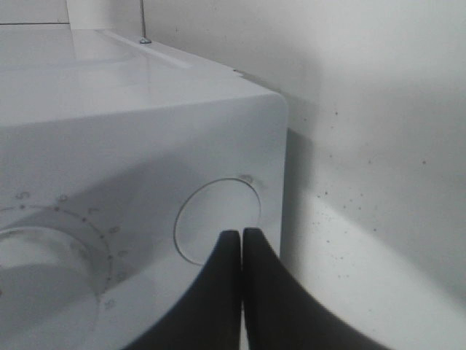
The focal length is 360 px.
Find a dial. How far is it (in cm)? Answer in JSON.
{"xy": [36, 270], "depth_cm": 8.8}
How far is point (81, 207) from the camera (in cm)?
10.2
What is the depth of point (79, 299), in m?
0.10
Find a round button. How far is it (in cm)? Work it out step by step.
Pixel: (212, 211)
Endpoints: (175, 244), (254, 189)
Size in the image = √((254 − 175)² + (244 − 189)²) = 96 px
True size ≈ 3.2 cm
Distance from the camera = focal length × true size / size in the image = 360 × 3.2 / 96 = 12.0 cm
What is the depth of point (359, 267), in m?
0.13
